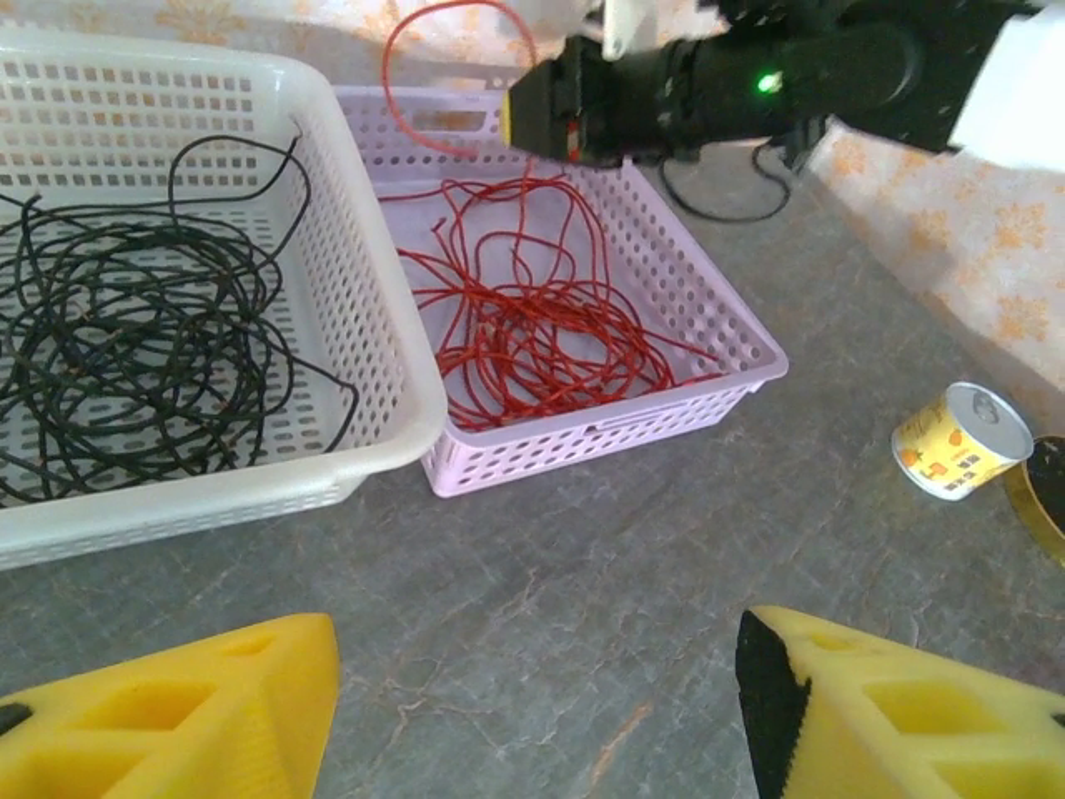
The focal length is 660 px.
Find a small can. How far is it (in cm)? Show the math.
Pixel: (959, 441)
Endpoints: (914, 481), (1009, 406)
Span in the image = sqrt((1009 - 914)^2 + (481 - 406)^2) = 121 px
True span ≈ 9.7 cm
Depth = focal length * true span / span in the image = 660 * 9.7 / 121 = 52.9 cm
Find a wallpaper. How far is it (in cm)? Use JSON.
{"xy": [970, 232], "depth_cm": 70.9}
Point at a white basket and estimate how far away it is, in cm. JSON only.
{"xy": [97, 112], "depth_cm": 43.4}
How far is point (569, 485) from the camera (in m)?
0.437
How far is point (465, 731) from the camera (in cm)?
32.9
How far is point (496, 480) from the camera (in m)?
0.408
